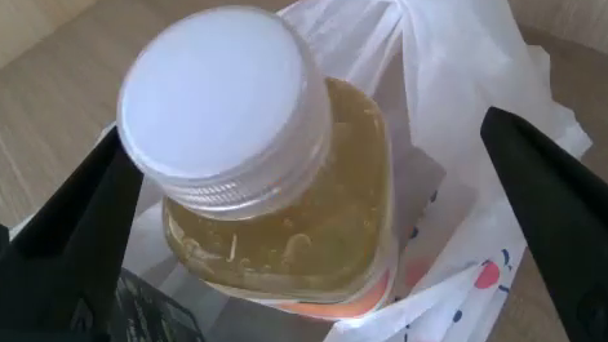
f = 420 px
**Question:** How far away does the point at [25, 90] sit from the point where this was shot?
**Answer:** It's 38.6 centimeters away.

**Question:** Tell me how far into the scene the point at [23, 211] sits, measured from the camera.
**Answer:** The depth is 30.2 centimeters.

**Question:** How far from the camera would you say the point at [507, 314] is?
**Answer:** Roughly 22.1 centimeters from the viewpoint.

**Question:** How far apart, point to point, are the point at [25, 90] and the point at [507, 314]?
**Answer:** Somewhere around 43.3 centimeters.

